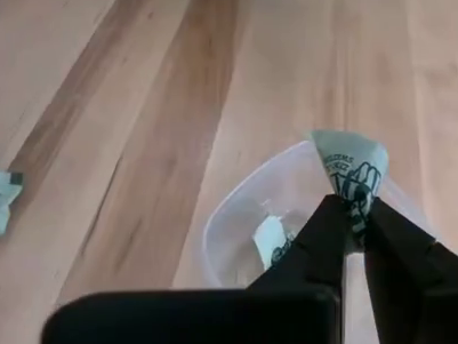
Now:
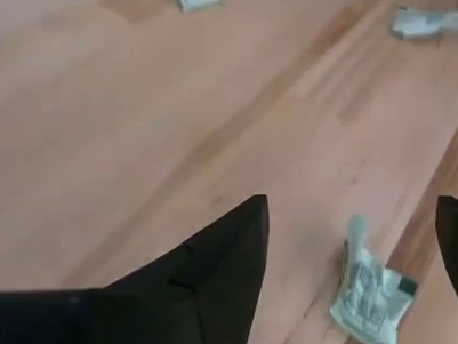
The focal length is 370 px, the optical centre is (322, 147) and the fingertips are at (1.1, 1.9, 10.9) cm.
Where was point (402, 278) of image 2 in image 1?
[12, 175]
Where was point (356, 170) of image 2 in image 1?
out of view
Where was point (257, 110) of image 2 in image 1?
out of view
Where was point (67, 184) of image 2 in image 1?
out of view
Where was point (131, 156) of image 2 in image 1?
out of view
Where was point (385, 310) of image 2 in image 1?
out of view
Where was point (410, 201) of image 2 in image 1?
[34, 114]
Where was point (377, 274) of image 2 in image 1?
out of view
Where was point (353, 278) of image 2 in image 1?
out of view
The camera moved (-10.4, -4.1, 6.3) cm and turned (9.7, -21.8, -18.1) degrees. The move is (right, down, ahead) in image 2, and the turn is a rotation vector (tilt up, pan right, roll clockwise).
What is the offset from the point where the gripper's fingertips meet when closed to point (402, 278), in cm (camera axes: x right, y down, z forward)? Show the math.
Same point in image 1: (12, 175)
Lens distortion: small
Without the rotation = (12, 175) rotated by (-9.7, 21.8, 18.1) degrees = (194, 166)
Parallax in x = 194 - 402 = -208 px
Pixels from centre = 194 - 322 = -128 px
Depth = (focal length · move right - pixels from centre · move ahead) / parallax = (370 · (-10.4) - (-128) · 6.3) / (-208) = (-3848 - (-806.4)) / (-208) = -3041.6 / (-208) = 14.6 cm
Right of the camera = (x - centre x) · depth / focal length = (402 - 322) · 14.6 / 370 = 3.2 cm
Down from the camera = (y - centre y) · depth / focal length = (278 - 147) · 14.6 / 370 = 5.2 cm
From the fingertips = (right, down, depth) - fingertips = (3.2, 5.2, 14.6) - (1.1, 1.9, 10.9) = (2.1, 3.3, 3.7) cm
Would the fingertips close on that exact spot? no
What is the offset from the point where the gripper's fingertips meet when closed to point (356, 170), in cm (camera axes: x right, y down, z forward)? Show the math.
Same point in image 1: out of view, so can't triangulate
Depth ≈ 17.8 cm
Right of the camera = (x - centre x) · depth / focal length = (356 - 322) · 17.8 / 370 = 1.6 cm
Down from the camera = (y - centre y) · depth / focal length = (170 - 147) · 17.8 / 370 = 1.1 cm
From the fingertips = (right, down, depth) - fingertips = (1.6, 1.1, 17.8) - (1.1, 1.9, 10.9) = (0.5, -0.8, 6.9) cm
Would the fingertips close on that exact spot? no
